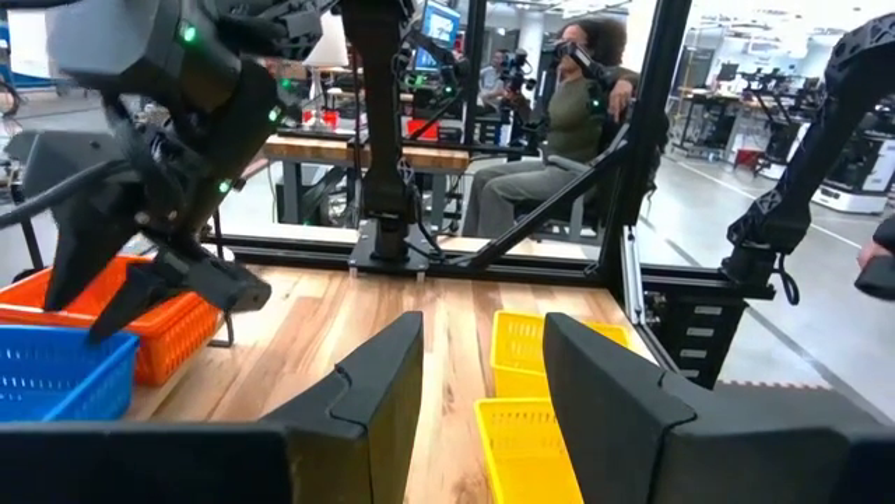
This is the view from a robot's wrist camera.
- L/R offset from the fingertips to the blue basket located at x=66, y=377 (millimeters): 334 left
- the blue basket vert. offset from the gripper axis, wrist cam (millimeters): 169 down
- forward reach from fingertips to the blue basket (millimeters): 221
